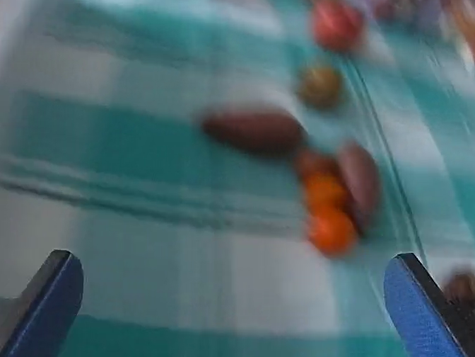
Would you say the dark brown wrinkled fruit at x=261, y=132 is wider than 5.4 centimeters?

no

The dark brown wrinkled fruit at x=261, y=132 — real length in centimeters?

8.0

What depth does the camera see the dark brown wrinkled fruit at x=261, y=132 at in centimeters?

33.5

